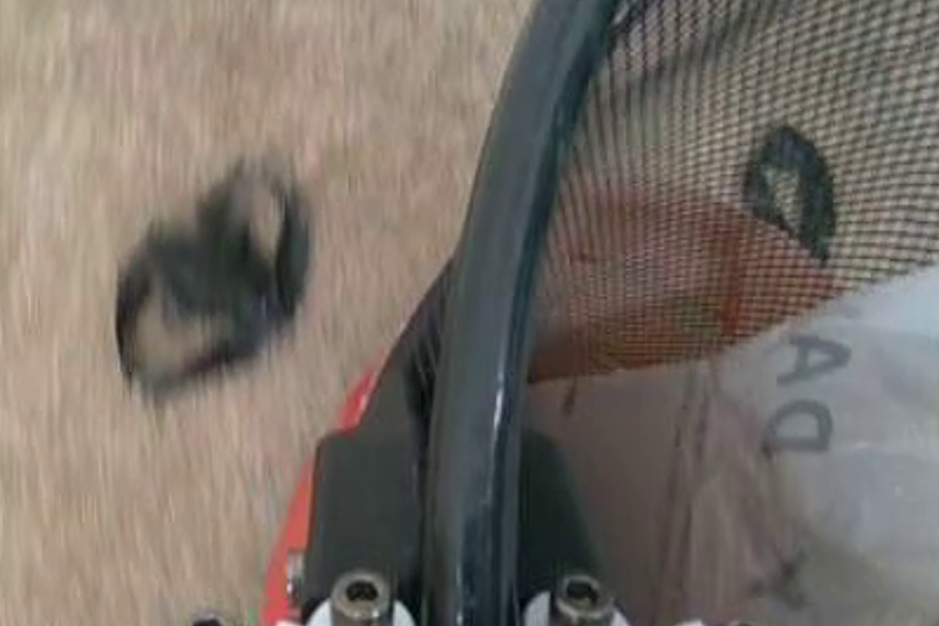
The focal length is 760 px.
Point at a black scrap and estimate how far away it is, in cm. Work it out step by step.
Position in the image: (217, 274)
Opposite edges: (119, 350), (306, 216)
Apparent size = √((306 − 119)² + (350 − 216)²) = 230 px
True size ≈ 10.1 cm
Distance = focal length × true size / apparent size = 760 × 10.1 / 230 = 33.4 cm
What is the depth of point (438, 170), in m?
0.390
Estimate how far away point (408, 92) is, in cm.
39.6
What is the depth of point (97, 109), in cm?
35.4
